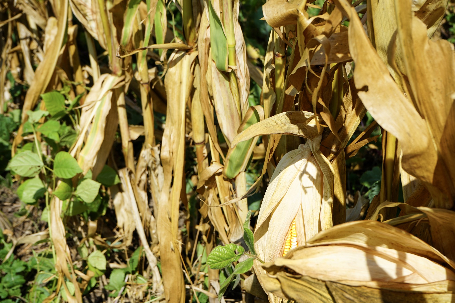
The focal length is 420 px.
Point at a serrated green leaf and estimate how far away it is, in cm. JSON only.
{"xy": [224, 256], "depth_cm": 66.7}
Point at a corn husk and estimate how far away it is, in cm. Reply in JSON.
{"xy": [295, 201], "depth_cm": 63.3}
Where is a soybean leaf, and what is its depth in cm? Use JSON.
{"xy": [249, 234], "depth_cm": 61.7}
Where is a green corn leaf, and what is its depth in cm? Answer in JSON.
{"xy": [243, 147], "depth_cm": 77.0}
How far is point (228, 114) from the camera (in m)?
0.78
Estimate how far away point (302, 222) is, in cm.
63.7
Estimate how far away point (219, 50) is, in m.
0.74
